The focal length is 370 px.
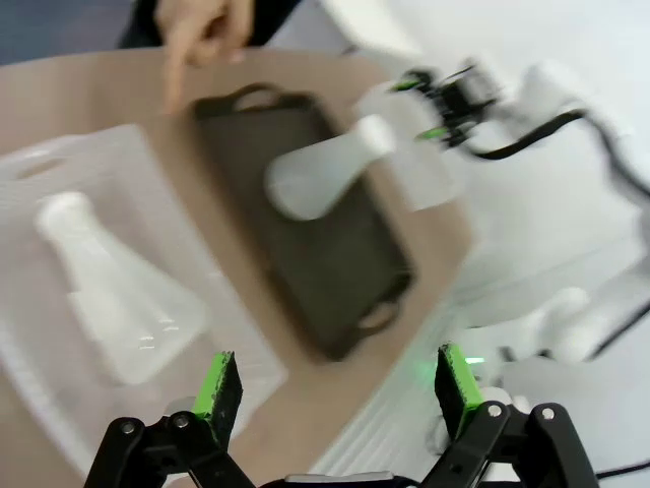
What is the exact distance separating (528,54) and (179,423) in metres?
1.582

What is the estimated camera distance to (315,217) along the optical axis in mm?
519

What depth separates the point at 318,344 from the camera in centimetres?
46.0

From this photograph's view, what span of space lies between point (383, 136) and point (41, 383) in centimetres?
45.1

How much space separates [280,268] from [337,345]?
13.1 centimetres

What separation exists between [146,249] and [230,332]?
126 millimetres

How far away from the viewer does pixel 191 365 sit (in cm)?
35.2

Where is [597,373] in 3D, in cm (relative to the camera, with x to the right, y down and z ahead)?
(136.0, 62.0, 140.3)

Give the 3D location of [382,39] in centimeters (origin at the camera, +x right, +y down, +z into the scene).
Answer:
(17.9, -65.2, 101.0)

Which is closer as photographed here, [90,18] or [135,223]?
[135,223]

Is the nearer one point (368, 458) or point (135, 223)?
point (135, 223)

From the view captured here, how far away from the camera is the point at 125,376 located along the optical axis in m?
0.294

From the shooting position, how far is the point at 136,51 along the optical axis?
427 millimetres

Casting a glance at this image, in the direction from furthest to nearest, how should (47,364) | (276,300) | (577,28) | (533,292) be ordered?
(533,292)
(577,28)
(276,300)
(47,364)

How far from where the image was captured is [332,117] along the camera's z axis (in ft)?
2.298

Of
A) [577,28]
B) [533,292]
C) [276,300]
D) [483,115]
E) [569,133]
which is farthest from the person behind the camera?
[533,292]

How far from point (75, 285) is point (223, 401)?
0.884 feet

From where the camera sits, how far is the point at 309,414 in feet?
1.398

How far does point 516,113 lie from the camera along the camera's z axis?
561 millimetres

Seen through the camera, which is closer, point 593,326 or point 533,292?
point 593,326

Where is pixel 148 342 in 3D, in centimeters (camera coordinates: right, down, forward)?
(-17.0, 9.0, 32.1)

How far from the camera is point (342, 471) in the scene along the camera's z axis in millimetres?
572

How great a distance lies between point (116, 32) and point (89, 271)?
1491 millimetres
